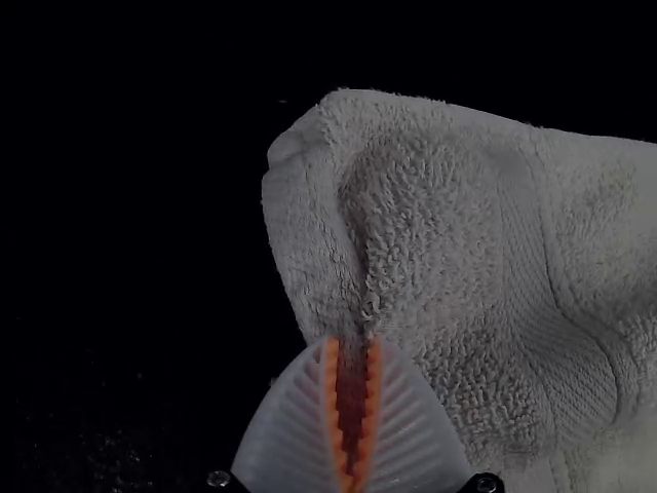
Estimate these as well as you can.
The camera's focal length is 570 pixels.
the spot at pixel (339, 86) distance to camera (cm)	20.3
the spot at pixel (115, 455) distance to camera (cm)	16.1
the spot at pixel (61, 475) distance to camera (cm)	15.5
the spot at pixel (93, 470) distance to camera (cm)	15.8
